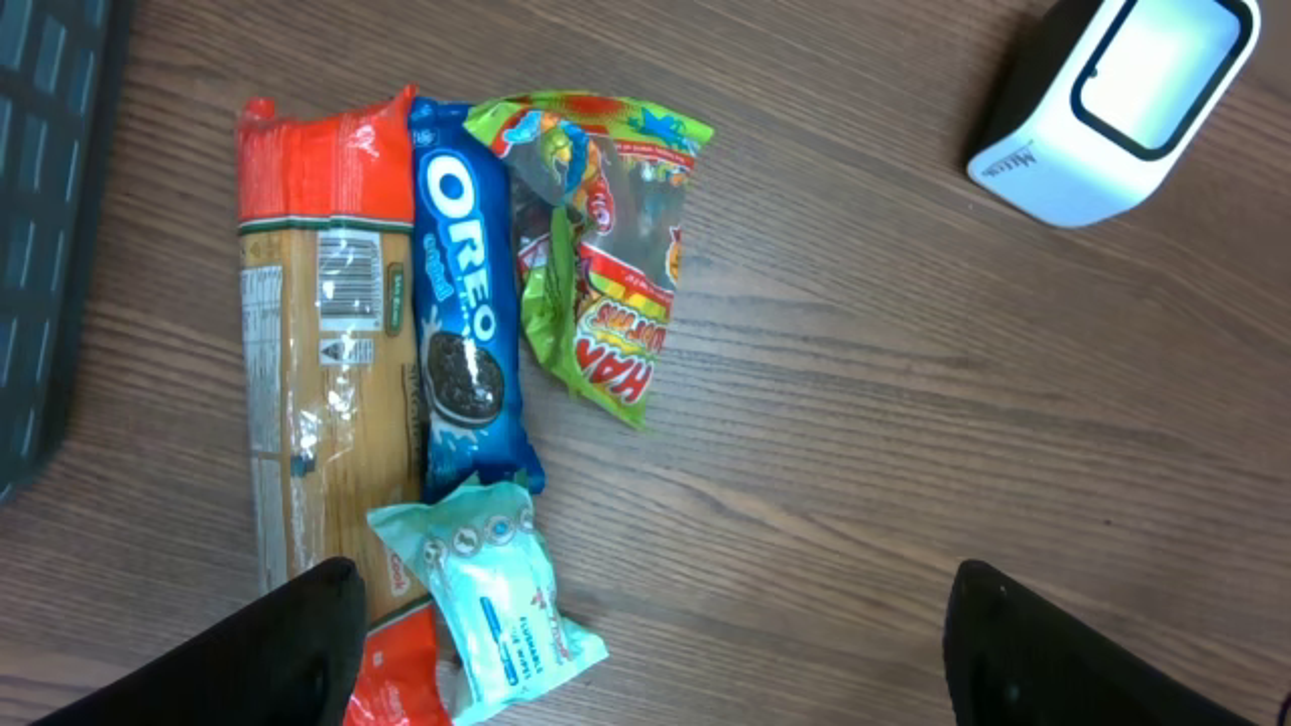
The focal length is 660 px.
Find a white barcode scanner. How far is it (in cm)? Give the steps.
Position in the image: (1126, 67)
Opposite edges: (1034, 35), (1188, 142)
Apparent span = sqrt((1188 - 1034)^2 + (142 - 35)^2) = 188 px
Actual span: about 10.1 cm
Depth = focal length * actual span / apparent span = 660 * 10.1 / 188 = 35.5 cm
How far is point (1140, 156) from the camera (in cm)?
35.2
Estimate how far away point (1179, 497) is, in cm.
44.4
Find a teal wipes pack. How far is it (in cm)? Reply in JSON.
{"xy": [468, 543], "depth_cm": 29.5}
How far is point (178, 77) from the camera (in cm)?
31.1
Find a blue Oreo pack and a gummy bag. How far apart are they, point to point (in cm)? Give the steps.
Blue Oreo pack: at (464, 281), depth: about 30.6 cm
Gummy bag: at (598, 150), depth: about 28.5 cm
Offset in the image plane: about 8.4 cm
Depth offset = 30.6 - 28.5 = 2.1 cm
Total distance = sqrt(offset in the image plane^2 + depth offset^2) = sqrt(8.4^2 + 2.1^2) = 8.7 cm
